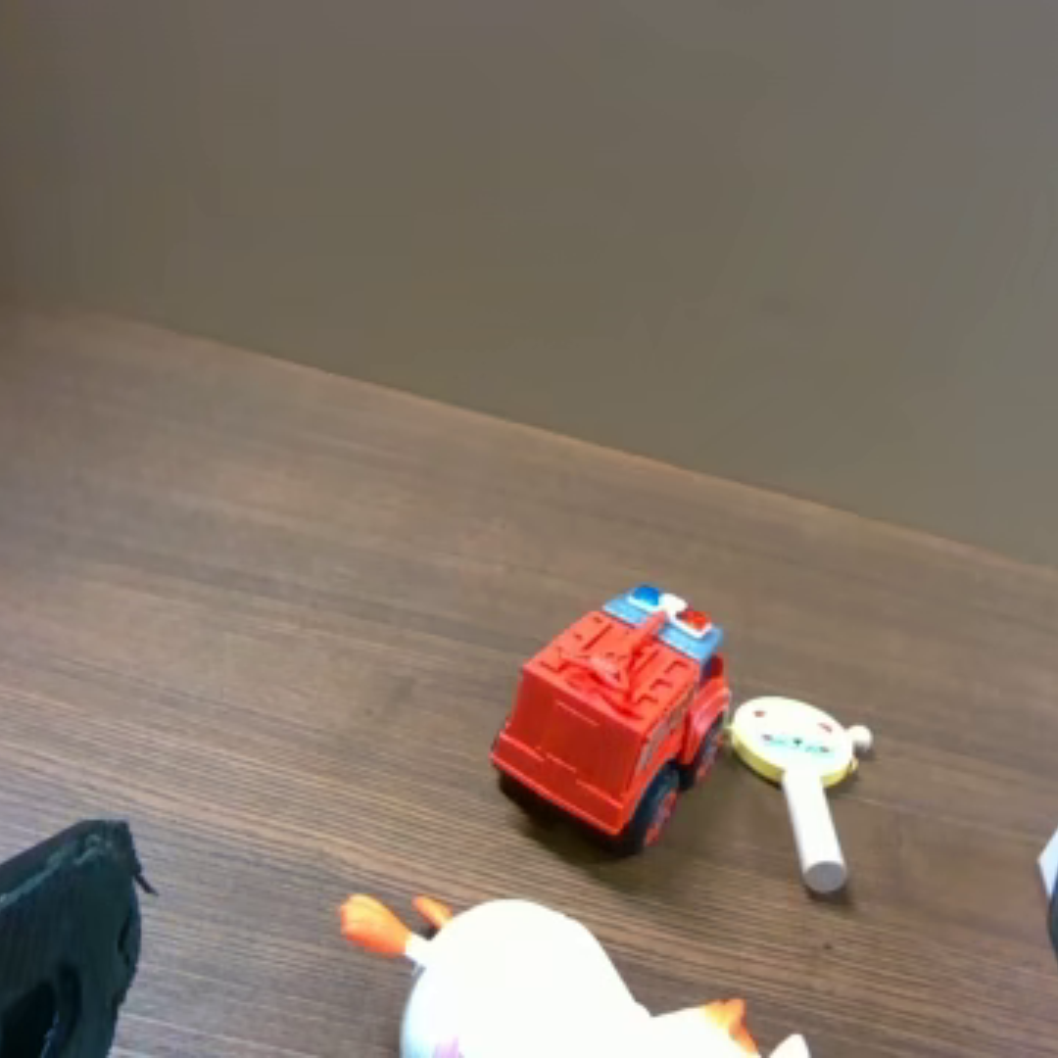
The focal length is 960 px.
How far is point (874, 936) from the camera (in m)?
0.325
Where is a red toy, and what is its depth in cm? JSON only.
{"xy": [609, 736], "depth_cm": 29.8}
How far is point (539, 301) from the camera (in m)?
0.591
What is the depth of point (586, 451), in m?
0.617
